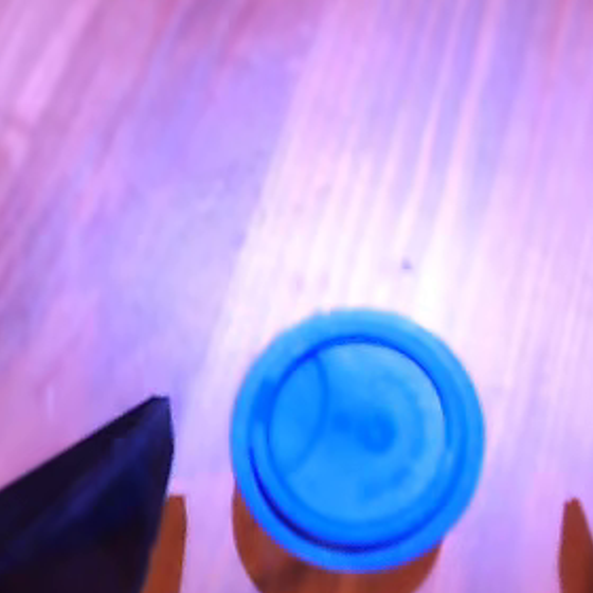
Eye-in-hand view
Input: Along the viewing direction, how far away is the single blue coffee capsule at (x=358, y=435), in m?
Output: 0.136 metres
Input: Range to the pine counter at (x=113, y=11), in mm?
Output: 199 millimetres
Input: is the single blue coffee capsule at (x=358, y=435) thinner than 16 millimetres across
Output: no
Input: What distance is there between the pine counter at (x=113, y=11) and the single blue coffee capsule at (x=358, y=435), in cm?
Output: 10.9 centimetres
